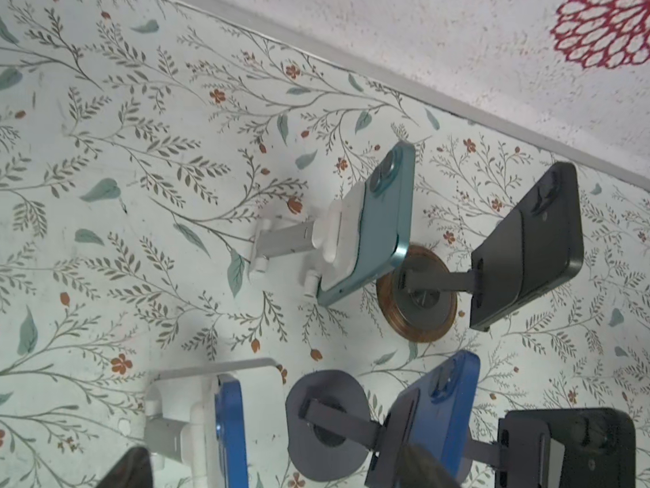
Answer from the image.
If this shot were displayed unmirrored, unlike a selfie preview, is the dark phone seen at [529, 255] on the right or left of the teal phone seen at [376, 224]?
right
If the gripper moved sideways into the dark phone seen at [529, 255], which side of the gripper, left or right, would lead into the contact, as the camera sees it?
right
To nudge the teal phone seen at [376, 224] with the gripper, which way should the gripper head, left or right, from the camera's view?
right
